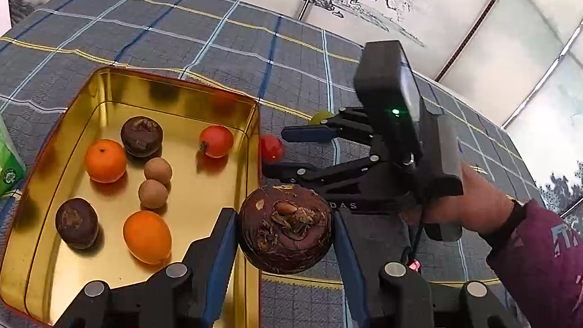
Operator: Assess: is the red tomato seen at (215, 139) narrow enough for a finger spread of 2 inches?
Robot: yes
Operator: Depth from the camera, the red tomato seen at (215, 139) as reference: is the dark brown fruit seen at (284, 220) closer or farther?
Robot: closer
Operator: The dark brown fruit seen at (284, 220) narrower than 2 inches?
Robot: yes
